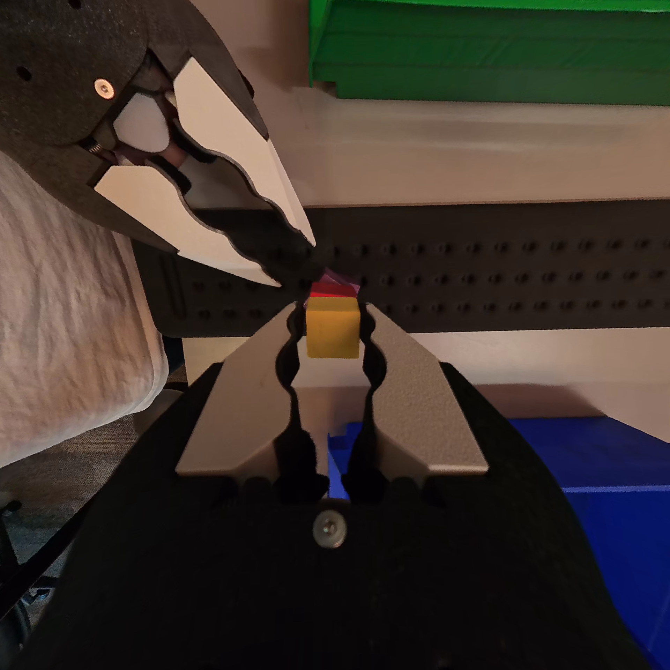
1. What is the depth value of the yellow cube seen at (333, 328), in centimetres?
Approx. 13.2 cm
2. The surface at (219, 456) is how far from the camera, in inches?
Approx. 2.6 in
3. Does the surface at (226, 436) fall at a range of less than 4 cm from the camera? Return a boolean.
False
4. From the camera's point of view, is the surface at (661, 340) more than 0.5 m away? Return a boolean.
False
